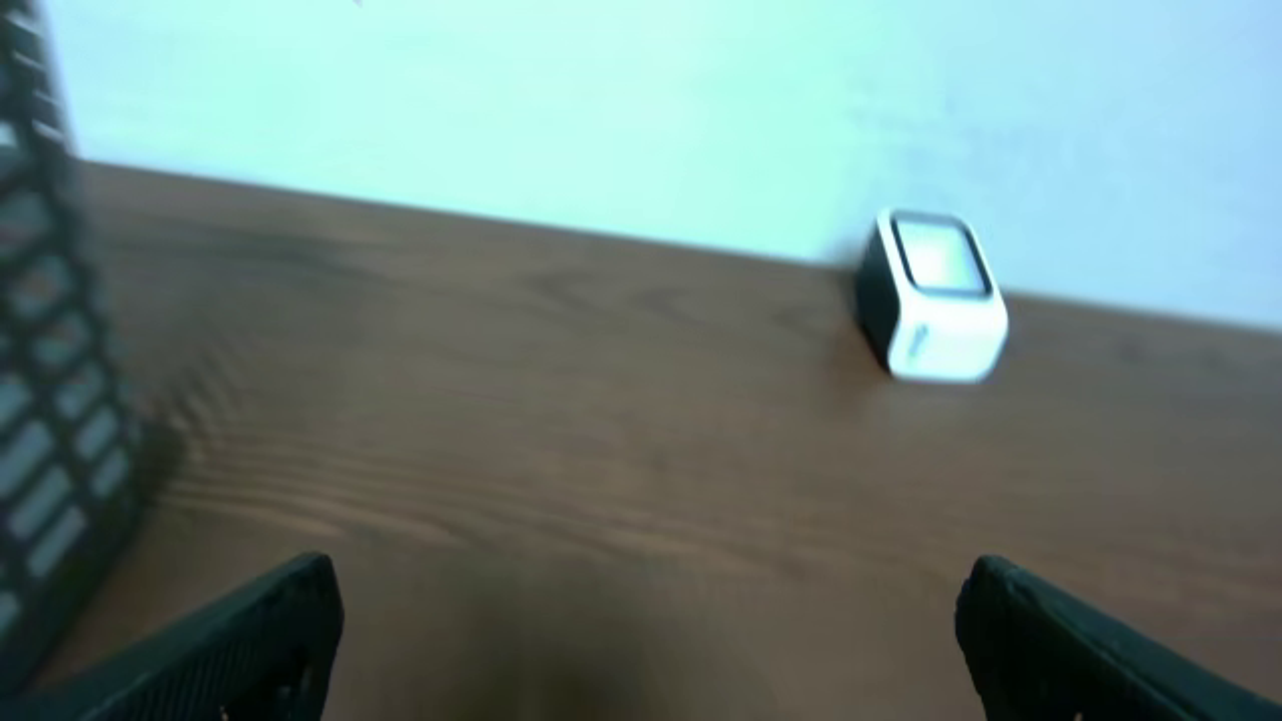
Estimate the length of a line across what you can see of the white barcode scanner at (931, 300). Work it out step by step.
Actual span ~ 13.1 cm
Endpoints: (931, 215), (931, 379)
Apparent span = 379 - 215 = 164 px
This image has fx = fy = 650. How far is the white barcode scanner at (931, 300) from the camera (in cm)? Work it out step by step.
Depth = focal length * actual span / apparent span = 650 * 13.1 / 164 = 51.9 cm
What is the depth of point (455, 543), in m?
0.329
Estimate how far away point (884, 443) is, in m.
0.442
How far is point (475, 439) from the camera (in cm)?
38.7
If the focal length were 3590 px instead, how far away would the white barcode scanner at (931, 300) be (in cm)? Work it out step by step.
Depth = focal length * actual span / apparent span = 3590 * 13.1 / 164 = 286.8 cm
